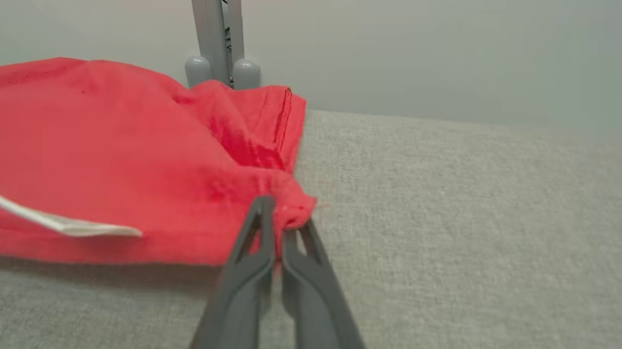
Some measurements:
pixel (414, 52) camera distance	18.9 in
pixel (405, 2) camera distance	17.2 in
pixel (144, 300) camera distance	5.5 in
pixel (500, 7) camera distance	17.0 in
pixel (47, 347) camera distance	4.9 in
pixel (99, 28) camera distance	19.2 in
